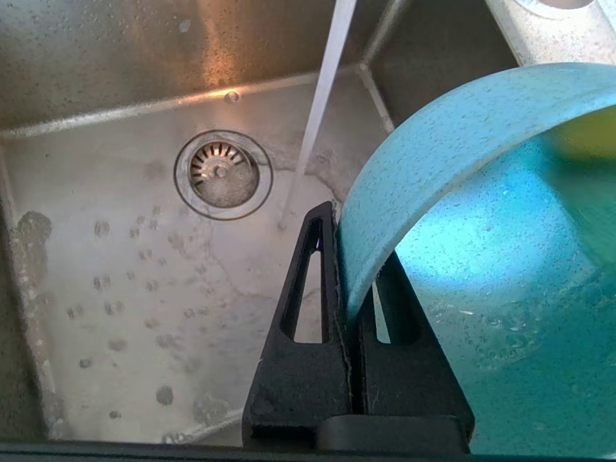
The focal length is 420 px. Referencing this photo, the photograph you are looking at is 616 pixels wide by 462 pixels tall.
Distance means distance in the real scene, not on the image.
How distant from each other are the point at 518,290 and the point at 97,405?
0.423m

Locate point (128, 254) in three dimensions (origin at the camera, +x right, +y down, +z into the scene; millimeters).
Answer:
(-208, 27, 478)

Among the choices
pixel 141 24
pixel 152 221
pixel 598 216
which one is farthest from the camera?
pixel 152 221

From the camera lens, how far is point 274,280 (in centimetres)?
51.2

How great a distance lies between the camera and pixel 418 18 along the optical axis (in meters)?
0.495

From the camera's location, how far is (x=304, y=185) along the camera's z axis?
1.828 feet

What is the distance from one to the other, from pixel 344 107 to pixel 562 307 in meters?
0.491

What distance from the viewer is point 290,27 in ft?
1.575

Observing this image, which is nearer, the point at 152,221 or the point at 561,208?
the point at 561,208

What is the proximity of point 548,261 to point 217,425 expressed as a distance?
0.383 metres

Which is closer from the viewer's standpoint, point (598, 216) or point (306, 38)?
point (598, 216)

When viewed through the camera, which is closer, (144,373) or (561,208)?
(561,208)

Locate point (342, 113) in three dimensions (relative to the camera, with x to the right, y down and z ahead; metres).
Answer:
(0.050, -0.170, 0.606)

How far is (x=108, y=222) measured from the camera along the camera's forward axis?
48.1cm

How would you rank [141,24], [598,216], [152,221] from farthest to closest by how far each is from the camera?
[152,221] → [141,24] → [598,216]

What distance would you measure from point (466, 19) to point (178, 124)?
1.146 ft

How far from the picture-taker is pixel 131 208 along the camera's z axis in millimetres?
493

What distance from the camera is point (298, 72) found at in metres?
0.565

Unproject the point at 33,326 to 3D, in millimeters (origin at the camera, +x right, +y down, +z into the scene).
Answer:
(-278, 97, 410)

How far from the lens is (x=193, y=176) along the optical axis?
1.723ft

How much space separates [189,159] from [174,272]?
0.146 metres

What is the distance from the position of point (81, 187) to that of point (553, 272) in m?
0.481

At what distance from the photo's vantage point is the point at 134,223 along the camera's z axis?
490 millimetres
